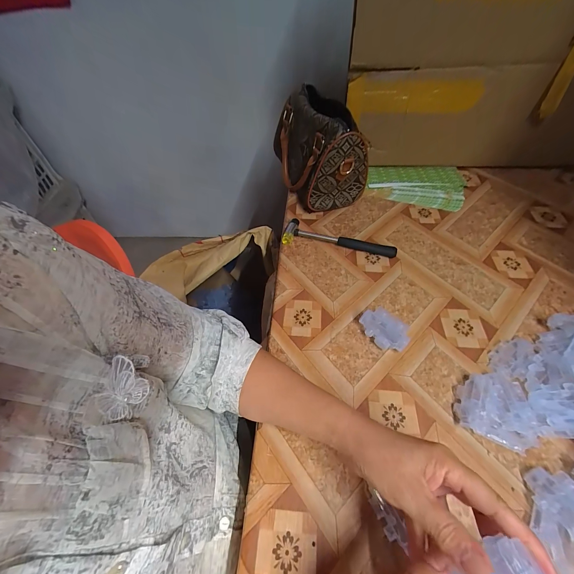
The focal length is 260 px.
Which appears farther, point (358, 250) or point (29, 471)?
point (358, 250)

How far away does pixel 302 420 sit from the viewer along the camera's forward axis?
0.888 feet

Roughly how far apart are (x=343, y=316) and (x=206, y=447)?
25.4 cm

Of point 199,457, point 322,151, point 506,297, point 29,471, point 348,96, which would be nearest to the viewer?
point 29,471

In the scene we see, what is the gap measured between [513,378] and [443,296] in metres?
0.14

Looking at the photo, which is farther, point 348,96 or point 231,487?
point 348,96

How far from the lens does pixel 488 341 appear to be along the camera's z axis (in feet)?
1.24

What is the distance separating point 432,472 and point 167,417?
0.22 m

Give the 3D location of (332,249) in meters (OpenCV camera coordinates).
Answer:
(0.087, -0.072, 0.501)

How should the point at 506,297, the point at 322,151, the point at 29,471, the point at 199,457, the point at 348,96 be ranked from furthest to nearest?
the point at 348,96 > the point at 322,151 > the point at 506,297 > the point at 199,457 > the point at 29,471

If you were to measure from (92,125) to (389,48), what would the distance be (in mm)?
1105

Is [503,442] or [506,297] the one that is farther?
[506,297]

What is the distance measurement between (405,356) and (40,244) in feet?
1.30

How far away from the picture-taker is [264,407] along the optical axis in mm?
297

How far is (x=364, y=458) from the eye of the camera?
221 millimetres

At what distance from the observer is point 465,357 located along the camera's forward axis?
36.6cm

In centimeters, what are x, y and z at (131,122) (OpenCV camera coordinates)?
(-57.6, -60.8, 96.8)

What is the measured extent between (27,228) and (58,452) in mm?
128

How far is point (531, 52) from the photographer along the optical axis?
2.526 ft

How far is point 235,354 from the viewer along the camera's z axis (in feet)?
1.03

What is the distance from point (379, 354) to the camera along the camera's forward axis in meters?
0.37

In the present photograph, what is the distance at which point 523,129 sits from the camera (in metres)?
0.57

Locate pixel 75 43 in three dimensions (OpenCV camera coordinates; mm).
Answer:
(-625, -720, 773)
